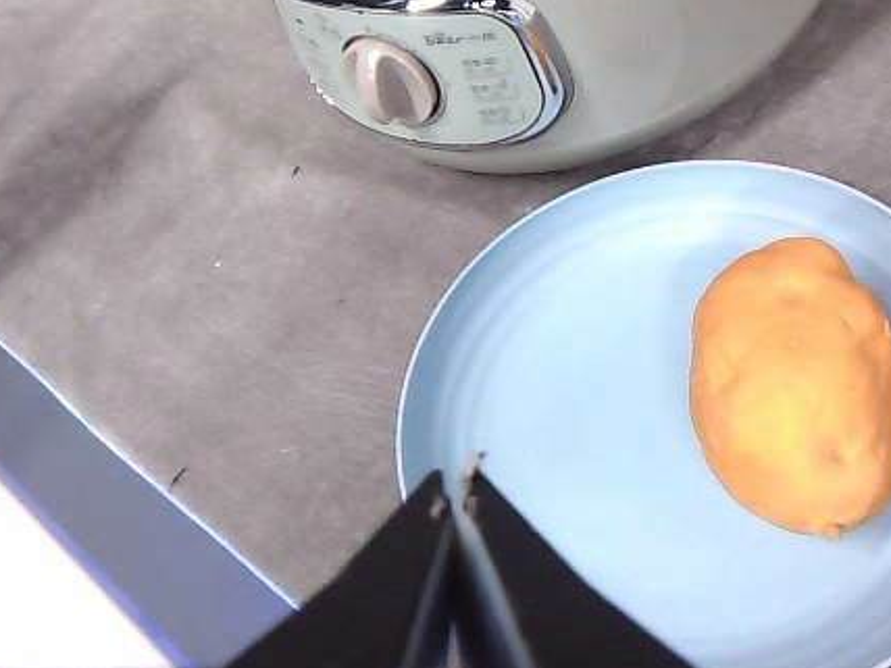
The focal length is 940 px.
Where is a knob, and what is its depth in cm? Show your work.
Pixel: (394, 86)
Edges: (365, 37), (418, 123)
Apparent size = sqrt((418 - 365)^2 + (123 - 37)^2) = 101 px
Physical size: about 3.8 cm
Distance = focal length * physical size / apparent size = 940 * 3.8 / 101 = 35.4 cm
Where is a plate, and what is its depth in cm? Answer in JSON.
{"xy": [548, 369], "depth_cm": 35.9}
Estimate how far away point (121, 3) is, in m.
0.591
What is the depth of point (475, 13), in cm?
31.4
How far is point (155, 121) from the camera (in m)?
0.520
